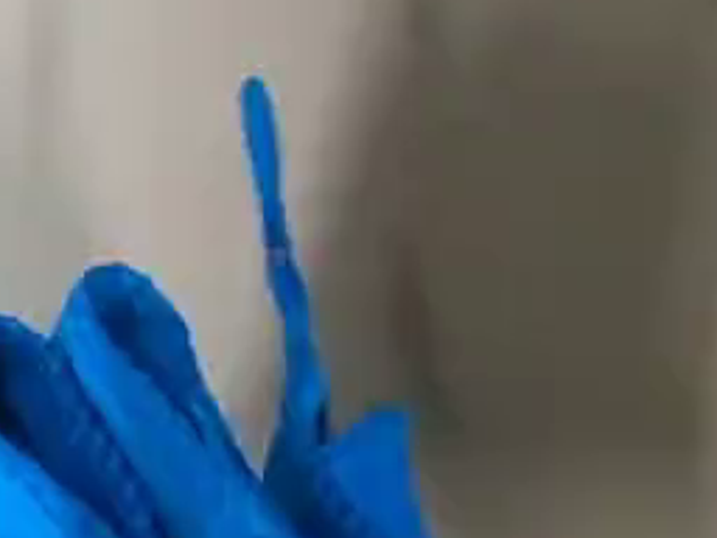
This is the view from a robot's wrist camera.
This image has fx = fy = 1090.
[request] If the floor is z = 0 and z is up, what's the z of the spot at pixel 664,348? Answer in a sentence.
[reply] Measured up from the floor, the spot at pixel 664,348 is at 0 mm.
